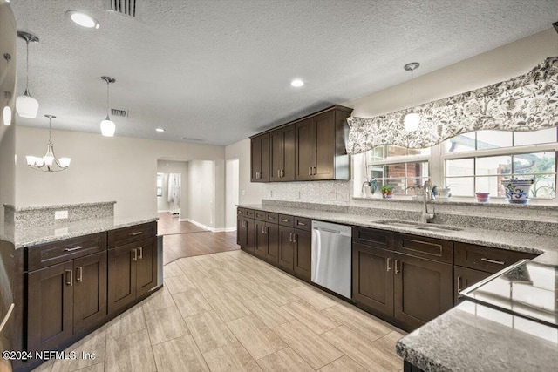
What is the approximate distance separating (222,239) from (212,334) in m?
4.16

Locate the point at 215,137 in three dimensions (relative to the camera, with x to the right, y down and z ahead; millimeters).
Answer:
(-1556, -1202, 6043)

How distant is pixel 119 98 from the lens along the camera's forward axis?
133 inches

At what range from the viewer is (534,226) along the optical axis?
196 cm

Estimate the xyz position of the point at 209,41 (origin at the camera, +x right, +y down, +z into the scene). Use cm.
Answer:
(-59, -122, 207)

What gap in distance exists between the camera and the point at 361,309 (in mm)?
2629

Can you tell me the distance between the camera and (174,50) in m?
2.22

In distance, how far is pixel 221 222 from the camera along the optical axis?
733cm

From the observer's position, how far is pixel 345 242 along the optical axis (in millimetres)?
2752

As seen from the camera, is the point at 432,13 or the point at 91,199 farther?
the point at 91,199

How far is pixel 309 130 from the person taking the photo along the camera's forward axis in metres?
3.85

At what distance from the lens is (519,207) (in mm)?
2086

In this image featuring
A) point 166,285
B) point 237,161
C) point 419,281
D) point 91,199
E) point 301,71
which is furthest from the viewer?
point 237,161

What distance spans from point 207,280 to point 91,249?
1652mm

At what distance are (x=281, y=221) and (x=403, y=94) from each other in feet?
7.79

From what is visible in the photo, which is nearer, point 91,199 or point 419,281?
point 419,281

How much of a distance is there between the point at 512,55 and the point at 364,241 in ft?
6.93

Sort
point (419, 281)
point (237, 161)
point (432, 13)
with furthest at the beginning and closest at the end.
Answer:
1. point (237, 161)
2. point (419, 281)
3. point (432, 13)

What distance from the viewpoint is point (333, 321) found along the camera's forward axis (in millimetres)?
2402

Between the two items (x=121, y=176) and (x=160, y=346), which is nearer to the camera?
(x=160, y=346)

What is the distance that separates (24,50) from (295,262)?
12.0ft

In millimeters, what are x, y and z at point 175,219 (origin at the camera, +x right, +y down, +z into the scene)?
(-4241, 1396, 10078)

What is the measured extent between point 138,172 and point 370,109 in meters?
5.61
